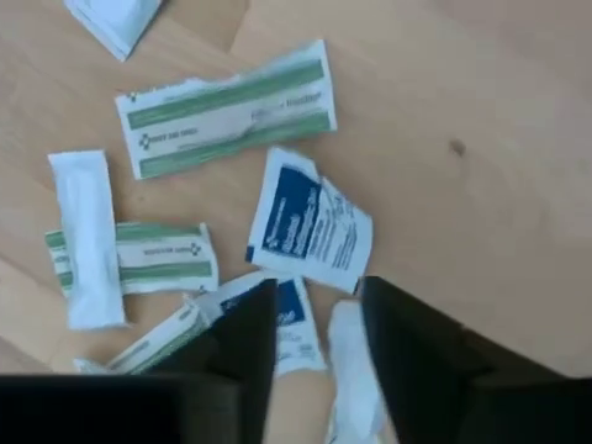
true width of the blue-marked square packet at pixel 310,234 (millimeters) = 46
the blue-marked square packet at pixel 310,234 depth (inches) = 6.2
